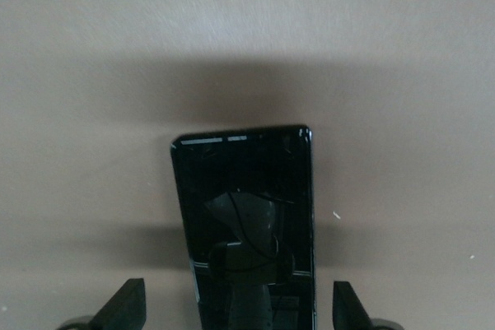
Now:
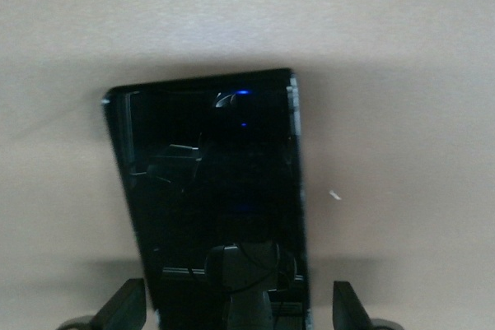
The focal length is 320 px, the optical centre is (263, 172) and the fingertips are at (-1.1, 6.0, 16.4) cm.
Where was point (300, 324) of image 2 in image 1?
[296, 318]
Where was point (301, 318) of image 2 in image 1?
[297, 313]
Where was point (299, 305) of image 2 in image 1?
[296, 299]
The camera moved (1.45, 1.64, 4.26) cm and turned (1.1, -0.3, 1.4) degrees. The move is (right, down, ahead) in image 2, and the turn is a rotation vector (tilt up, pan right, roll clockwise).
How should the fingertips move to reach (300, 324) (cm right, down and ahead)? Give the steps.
In image 1: (296, 318)
Lens distortion: small
With the camera's turn undone = (296, 318) rotated by (-1.1, 0.3, -1.4) degrees = (302, 325)
Disparity in x = 302 − 300 = 2 px, too small to triangulate
Depth by eye ≈ 14.8 cm
Right of the camera = (x − centre x) × depth ÷ focal length = (300 − 263) × 14.8 ÷ 320 = 1.7 cm
Down from the camera = (y − centre y) × depth ÷ focal length = (324 − 172) × 14.8 ÷ 320 = 7.0 cm
Offset = (right, down, depth) − fingertips = (1.7, 7.0, 14.8) − (-1.1, 6.0, 16.4) = (2.8, 1.0, -1.6) cm
Would the fingertips close on that exact spot? maybe
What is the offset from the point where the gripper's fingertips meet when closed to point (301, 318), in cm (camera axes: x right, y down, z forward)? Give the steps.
In image 1: (297, 313)
Lens distortion: small
With the camera's turn undone = (297, 313) rotated by (-1.1, 0.3, -1.4) degrees = (303, 320)
Disparity in x = 303 − 301 = 2 px, too small to triangulate
Depth by eye ≈ 14.7 cm
Right of the camera = (x − centre x) × depth ÷ focal length = (301 − 263) × 14.7 ÷ 320 = 1.7 cm
Down from the camera = (y − centre y) × depth ÷ focal length = (318 − 172) × 14.7 ÷ 320 = 6.7 cm
Offset = (right, down, depth) − fingertips = (1.7, 6.7, 14.7) − (-1.1, 6.0, 16.4) = (2.8, 0.7, -1.7) cm
Would the fingertips close on that exact spot? maybe
